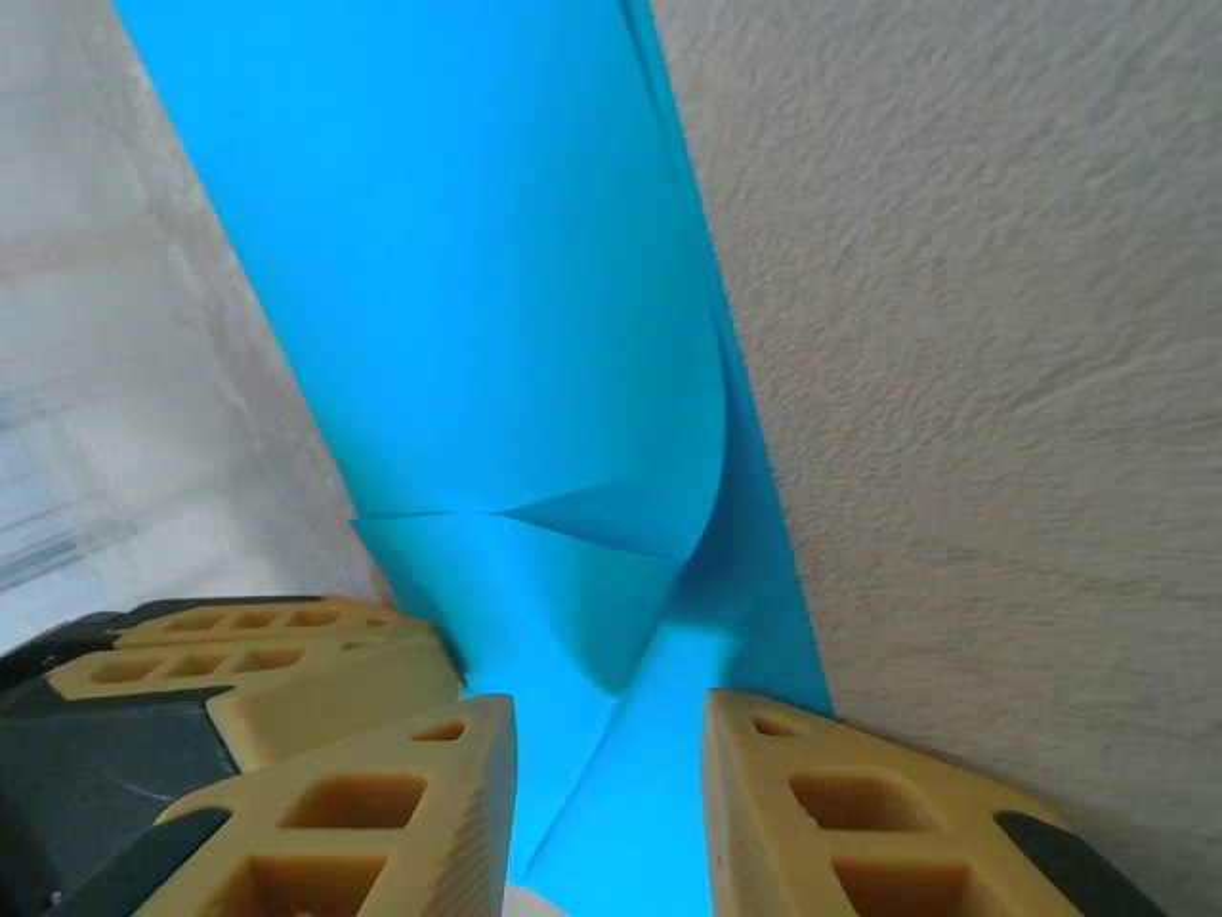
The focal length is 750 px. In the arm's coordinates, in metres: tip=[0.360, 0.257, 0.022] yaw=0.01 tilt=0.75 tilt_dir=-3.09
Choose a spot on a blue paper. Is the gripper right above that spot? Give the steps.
Blue paper: at (451, 186)
Spot straight below the gripper: (666, 679)
Gap right in the picture ≈ -0.033 m
Gap up in the picture ≈ 0.060 m
Picture right, in the arm's axes = (cos(yaw), sin(yaw)) = (cos(0.01), sin(0.01)) = (1.000, 0.010)
Picture up, in the arm's axes = (-sin(yaw), cos(yaw)) = (-0.010, 1.000)
Move = gap right · picture right + gap up · picture up = -0.033 · (1.000, 0.010) + 0.060 · (-0.010, 1.000) = (-0.034, 0.060) m
Target = tip + move = (0.360, 0.257) + (-0.034, 0.060) = (0.326, 0.317) m
Distance to move = √((-0.034)² + 0.060²) = 0.069 m
Lined up (within 0.02 m)? 0.069 ≥ 0.02, so no
